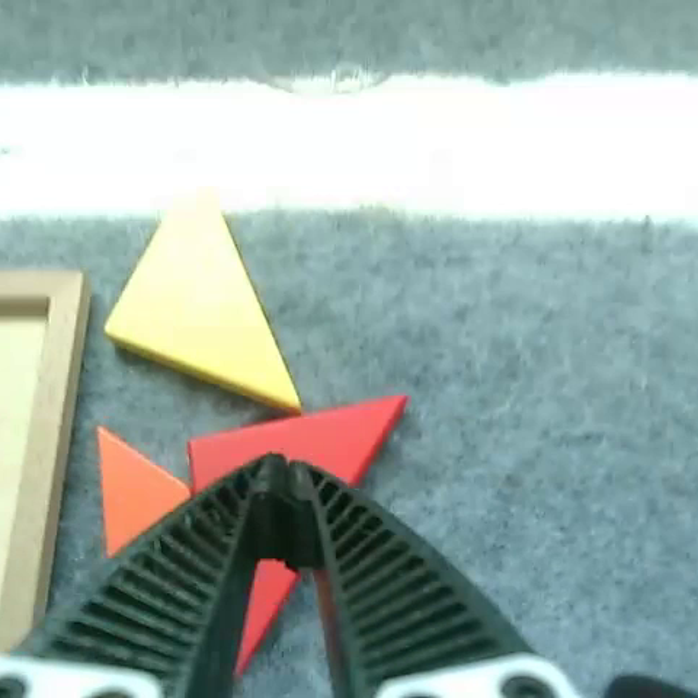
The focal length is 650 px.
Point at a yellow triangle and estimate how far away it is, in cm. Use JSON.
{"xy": [188, 313], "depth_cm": 20.2}
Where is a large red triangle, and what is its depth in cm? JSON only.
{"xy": [339, 439], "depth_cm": 18.9}
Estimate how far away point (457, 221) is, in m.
0.228
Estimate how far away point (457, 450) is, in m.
0.199
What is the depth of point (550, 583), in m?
0.185
